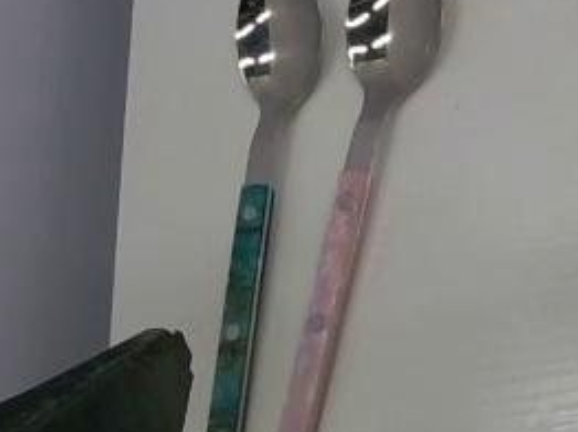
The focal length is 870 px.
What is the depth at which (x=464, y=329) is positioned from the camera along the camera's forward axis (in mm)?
294

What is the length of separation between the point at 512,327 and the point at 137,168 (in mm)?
185

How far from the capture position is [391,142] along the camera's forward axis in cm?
33.3

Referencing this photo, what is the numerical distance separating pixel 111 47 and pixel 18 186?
0.277 ft

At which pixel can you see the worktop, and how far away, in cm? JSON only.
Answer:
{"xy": [506, 408], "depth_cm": 27.8}

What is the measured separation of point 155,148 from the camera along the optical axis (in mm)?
392

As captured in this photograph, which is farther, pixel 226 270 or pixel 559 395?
pixel 226 270

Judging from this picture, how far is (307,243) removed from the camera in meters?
0.336

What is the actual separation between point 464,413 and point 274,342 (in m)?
0.080

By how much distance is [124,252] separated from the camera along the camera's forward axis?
0.382 meters

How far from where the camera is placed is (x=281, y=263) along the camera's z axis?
0.340 m

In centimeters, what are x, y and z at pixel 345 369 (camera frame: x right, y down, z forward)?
(2.1, 5.5, 31.2)

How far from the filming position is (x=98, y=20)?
0.437 meters

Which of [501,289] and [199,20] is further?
[199,20]

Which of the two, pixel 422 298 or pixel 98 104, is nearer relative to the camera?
pixel 422 298

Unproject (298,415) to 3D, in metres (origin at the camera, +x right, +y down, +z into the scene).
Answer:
(0.004, 0.071, 0.308)

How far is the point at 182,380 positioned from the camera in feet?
0.519

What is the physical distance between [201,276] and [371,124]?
9.2cm
